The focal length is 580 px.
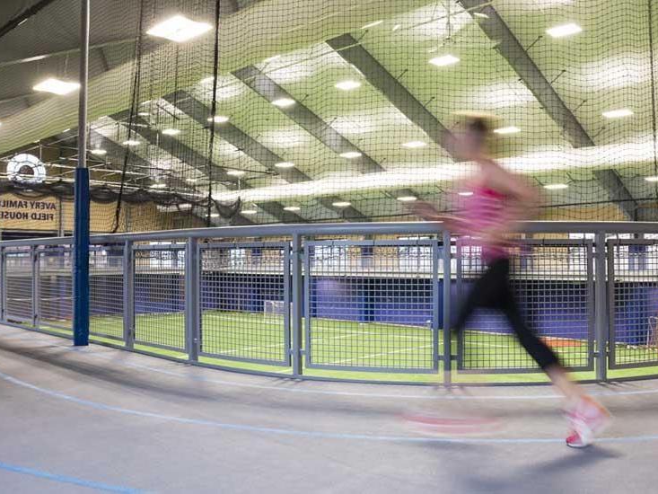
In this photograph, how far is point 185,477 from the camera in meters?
2.80

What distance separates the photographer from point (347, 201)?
25637 mm

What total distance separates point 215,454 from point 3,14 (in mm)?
9390

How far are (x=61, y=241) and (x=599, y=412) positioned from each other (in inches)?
277

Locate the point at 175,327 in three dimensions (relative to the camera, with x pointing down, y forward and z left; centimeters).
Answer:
(82, 604, 155)

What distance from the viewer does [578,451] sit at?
3.02 m

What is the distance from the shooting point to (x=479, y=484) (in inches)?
103

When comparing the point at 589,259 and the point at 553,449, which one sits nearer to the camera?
the point at 553,449

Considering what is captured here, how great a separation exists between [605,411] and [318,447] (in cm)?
159

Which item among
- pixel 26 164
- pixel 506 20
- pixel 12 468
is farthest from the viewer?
pixel 26 164

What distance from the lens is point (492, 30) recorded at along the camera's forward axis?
14.2 metres

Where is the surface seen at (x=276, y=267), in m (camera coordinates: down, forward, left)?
(0.18, 5.25, 0.47)

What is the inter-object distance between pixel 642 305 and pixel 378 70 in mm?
13277

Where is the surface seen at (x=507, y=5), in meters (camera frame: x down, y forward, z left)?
(-5.66, 13.46, -4.20)

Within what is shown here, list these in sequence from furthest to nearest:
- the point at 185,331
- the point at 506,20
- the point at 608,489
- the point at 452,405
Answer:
the point at 506,20
the point at 185,331
the point at 452,405
the point at 608,489

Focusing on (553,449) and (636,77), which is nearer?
(553,449)

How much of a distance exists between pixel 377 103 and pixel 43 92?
30.2 feet

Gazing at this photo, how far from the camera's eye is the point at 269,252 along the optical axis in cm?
528

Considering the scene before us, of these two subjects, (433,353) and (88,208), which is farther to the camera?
(88,208)

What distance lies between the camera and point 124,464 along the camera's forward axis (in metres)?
2.99

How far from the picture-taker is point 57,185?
22.5m

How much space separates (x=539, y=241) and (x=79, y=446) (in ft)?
11.2

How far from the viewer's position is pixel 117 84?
10.9 meters
